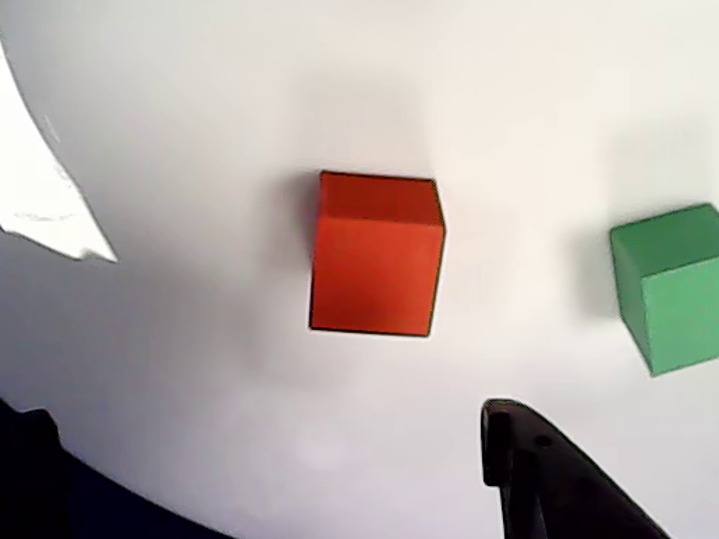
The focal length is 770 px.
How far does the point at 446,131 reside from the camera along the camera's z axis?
138mm

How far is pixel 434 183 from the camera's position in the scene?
0.14 metres

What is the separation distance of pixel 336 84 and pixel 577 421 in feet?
0.30

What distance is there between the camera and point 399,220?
0.419ft

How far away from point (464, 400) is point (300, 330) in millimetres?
38

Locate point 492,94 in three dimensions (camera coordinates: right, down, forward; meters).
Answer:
(0.024, -0.032, 0.134)

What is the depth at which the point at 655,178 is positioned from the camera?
0.14 metres

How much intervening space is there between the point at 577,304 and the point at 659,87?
0.05 m

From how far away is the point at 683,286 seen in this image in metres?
0.13

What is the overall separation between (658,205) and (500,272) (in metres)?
0.04

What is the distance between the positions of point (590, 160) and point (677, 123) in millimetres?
20

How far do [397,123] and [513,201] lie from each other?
0.03m

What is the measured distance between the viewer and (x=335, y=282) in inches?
5.14

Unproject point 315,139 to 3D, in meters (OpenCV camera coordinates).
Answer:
(-0.008, -0.024, 0.139)

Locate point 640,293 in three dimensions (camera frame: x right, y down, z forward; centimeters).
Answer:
(5.2, 0.4, 13.5)

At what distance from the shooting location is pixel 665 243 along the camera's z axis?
137mm

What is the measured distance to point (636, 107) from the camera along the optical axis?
134 millimetres

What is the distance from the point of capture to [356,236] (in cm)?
12.8
